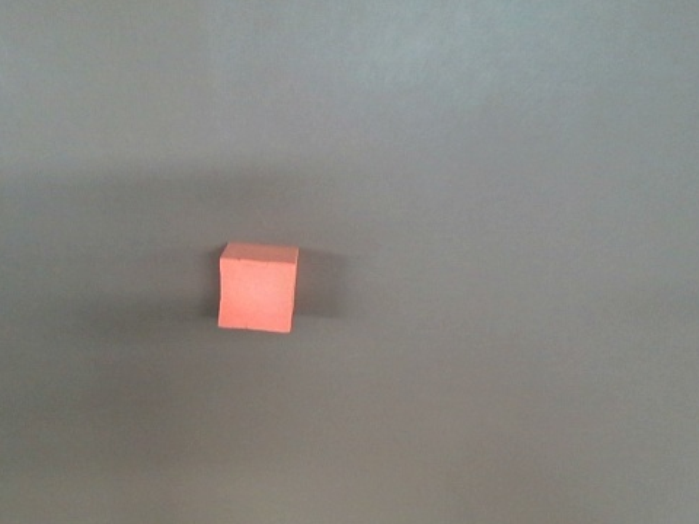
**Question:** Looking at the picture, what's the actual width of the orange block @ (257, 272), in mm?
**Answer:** 59 mm

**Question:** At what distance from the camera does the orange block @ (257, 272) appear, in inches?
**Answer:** 17.6 in

